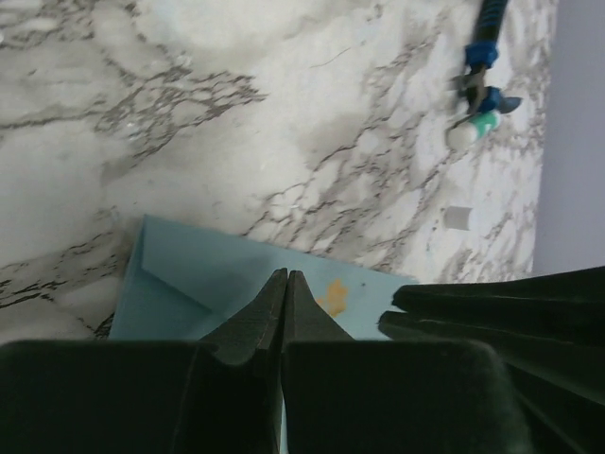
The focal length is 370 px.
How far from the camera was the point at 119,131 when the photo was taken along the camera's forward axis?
0.118 meters

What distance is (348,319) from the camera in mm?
225

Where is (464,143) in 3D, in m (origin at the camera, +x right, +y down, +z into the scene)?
(0.128, -0.071, 0.296)

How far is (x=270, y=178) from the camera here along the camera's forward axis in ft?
0.550

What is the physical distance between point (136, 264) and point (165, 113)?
2.09 inches

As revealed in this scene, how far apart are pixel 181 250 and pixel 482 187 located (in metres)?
0.341

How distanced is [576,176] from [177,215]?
648 mm

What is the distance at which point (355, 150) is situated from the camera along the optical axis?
212 mm

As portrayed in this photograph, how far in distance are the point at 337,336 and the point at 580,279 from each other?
8.8 centimetres

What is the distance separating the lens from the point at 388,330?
14.4cm

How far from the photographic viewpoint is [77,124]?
0.356 ft

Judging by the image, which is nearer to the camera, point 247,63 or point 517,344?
point 517,344

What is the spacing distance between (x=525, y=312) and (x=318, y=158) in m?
0.114

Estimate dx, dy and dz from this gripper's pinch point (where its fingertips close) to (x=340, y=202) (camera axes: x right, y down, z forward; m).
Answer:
(0.026, -0.035, 0.059)

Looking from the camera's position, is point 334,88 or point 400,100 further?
point 400,100

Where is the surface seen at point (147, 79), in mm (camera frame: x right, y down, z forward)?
(-52, -50, 122)

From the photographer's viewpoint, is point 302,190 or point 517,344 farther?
point 302,190

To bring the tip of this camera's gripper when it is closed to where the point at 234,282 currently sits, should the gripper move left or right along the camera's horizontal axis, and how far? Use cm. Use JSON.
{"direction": "left", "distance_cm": 2.3}

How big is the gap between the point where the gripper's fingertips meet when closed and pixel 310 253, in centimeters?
4.8

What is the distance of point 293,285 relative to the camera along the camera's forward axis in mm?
123

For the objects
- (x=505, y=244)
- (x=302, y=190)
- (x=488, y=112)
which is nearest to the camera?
(x=302, y=190)

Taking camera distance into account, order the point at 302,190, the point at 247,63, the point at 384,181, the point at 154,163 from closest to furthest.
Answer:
the point at 154,163, the point at 247,63, the point at 302,190, the point at 384,181

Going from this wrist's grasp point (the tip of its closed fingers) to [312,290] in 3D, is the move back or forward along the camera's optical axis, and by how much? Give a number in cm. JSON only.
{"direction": "forward", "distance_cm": 4.8}

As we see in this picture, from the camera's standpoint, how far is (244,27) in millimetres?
146

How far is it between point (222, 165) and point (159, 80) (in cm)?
3.8

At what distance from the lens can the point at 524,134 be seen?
473 mm

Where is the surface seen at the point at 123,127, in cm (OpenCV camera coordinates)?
(-5.9, -3.4, 11.8)
